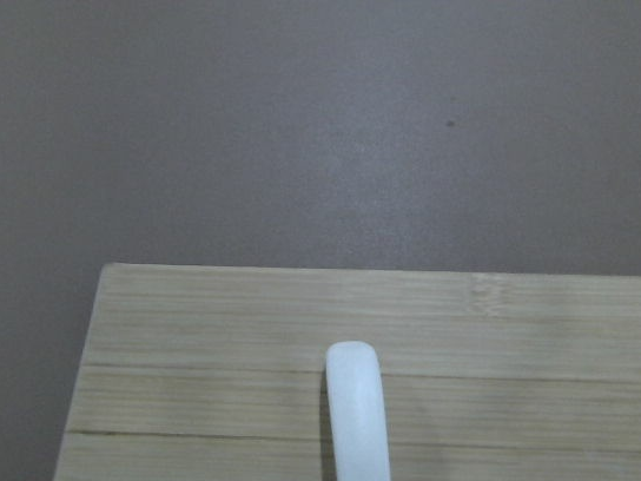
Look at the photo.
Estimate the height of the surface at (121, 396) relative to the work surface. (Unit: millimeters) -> 18mm.
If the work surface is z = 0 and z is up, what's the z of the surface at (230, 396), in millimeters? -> 18mm.
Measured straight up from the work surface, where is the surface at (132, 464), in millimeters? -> 18mm.
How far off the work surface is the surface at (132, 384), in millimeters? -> 17mm.
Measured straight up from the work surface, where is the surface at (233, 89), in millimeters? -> 0mm.
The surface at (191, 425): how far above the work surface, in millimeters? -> 18mm.
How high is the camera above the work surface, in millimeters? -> 197mm.
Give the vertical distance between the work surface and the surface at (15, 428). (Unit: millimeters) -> 0mm.
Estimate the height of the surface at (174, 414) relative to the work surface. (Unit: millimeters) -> 18mm.
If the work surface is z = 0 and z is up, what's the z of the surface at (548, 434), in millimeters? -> 18mm.
